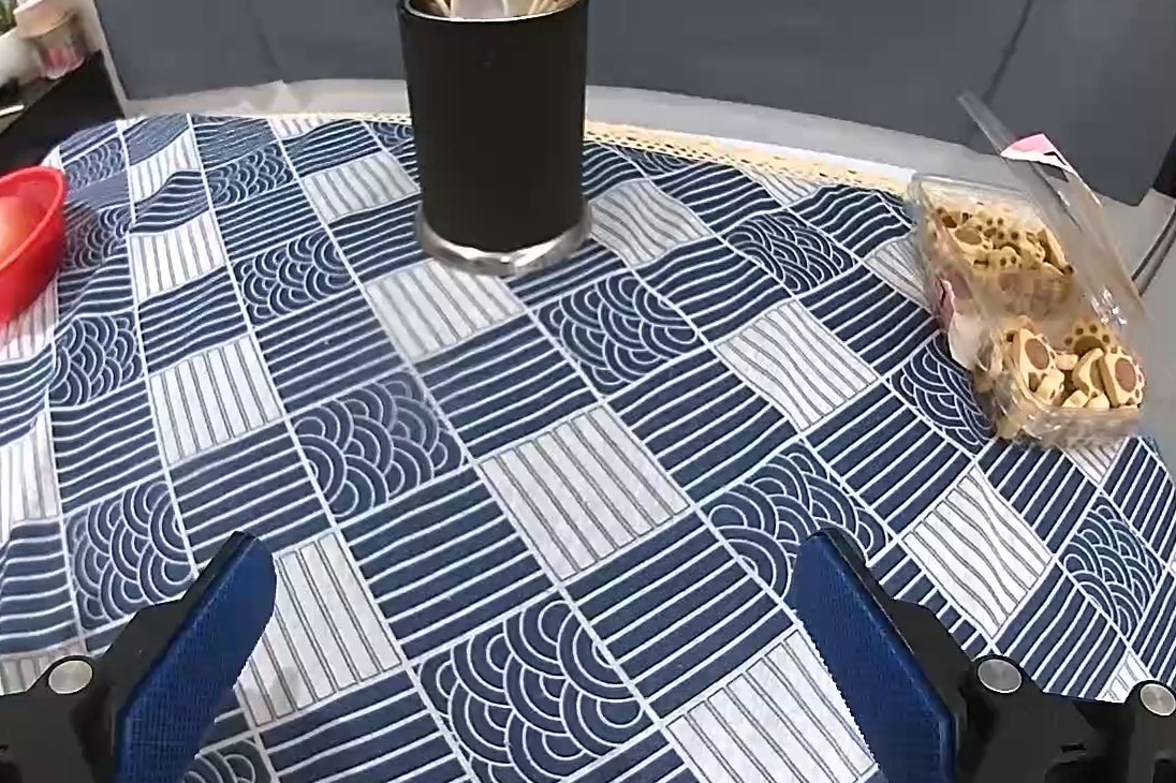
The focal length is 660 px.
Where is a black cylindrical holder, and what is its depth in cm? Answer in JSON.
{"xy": [495, 88], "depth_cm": 32.7}
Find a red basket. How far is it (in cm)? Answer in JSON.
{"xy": [12, 286], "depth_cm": 37.5}
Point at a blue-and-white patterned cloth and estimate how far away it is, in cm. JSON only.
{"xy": [537, 761], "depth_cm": 22.6}
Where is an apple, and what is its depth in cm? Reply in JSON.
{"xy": [0, 223], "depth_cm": 36.7}
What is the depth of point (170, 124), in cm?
57.1
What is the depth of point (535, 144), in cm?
36.1
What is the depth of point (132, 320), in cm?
39.5
